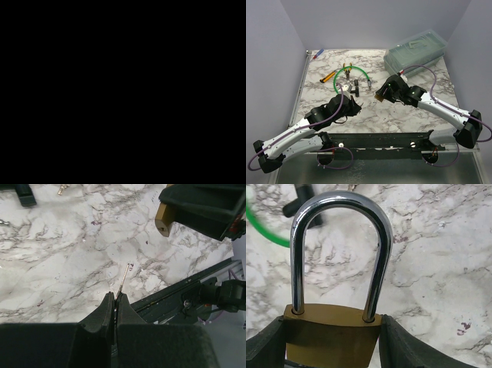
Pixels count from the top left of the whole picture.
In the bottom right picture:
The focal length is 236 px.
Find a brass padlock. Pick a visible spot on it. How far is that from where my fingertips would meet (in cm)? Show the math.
Where the fingertips would meet: at (338, 322), depth ≈ 14.9 cm
Brass padlock: at (330, 335), depth ≈ 13.5 cm
Ahead = object depth - fingertip depth = 13.5 - 14.9 = -1.4 cm
Right of the fingertips ≈ -0.4 cm
Down from the fingertips ≈ 0.6 cm
Total distance = √(ahead² + right² + down²) = √((-1.4)² + (-0.4)² + 0.6²) = 1.6 cm
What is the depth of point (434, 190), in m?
0.252
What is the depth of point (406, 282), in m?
0.303
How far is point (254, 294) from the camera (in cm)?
52.5
